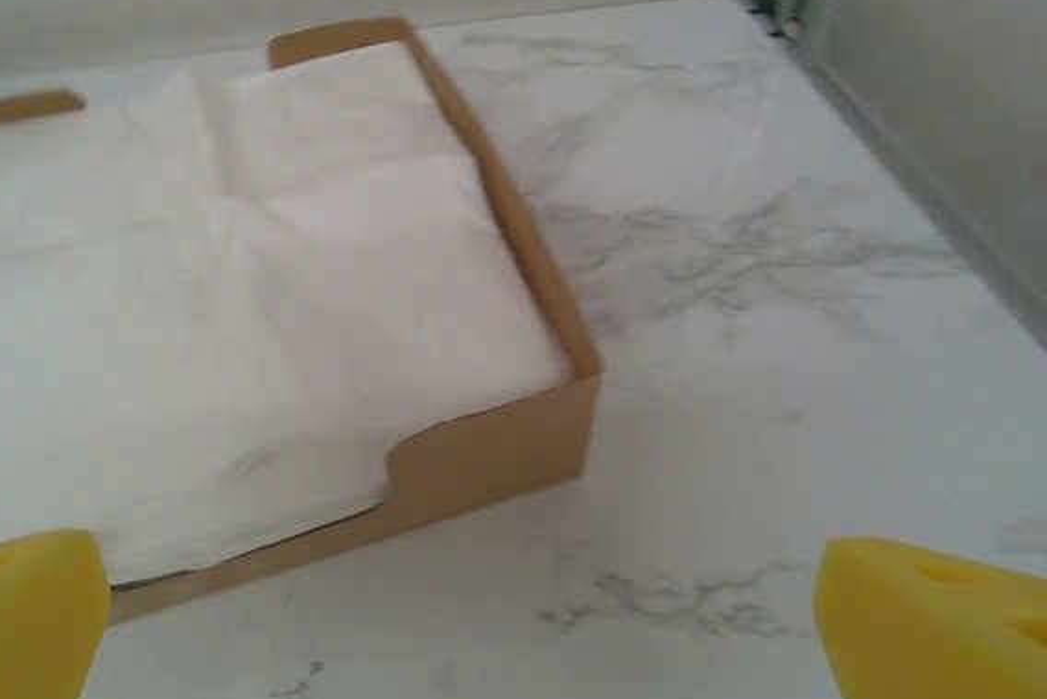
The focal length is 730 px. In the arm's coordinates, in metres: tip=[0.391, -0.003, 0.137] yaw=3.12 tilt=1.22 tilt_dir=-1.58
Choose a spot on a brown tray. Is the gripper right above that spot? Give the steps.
Brown tray: pixel (494, 450)
Going straight down, the gripper lands: below the picture
Gap right in the picture ≈ 0.005 m
Gap up in the picture ≈ 0.070 m
Picture right, in the arm's axes = (cos(yaw), sin(yaw)) = (cos(3.12), sin(3.12)) = (-1.000, 0.022)
Picture up, in the arm's axes = (-sin(yaw), cos(yaw)) = (-0.022, -1.000)
Move = gap right × picture right + gap up × picture up = 0.005 × (-1.000, 0.022) + 0.070 × (-0.022, -1.000) = (-0.007, -0.070) m
Goal = tip + move = (0.391, -0.003) + (-0.007, -0.070) = (0.384, -0.073) m
Length of the move = √((-0.007)² + (-0.070)²) = 0.070 m
Lined up (within 0.02 m)? 0.070 ≥ 0.02, so no
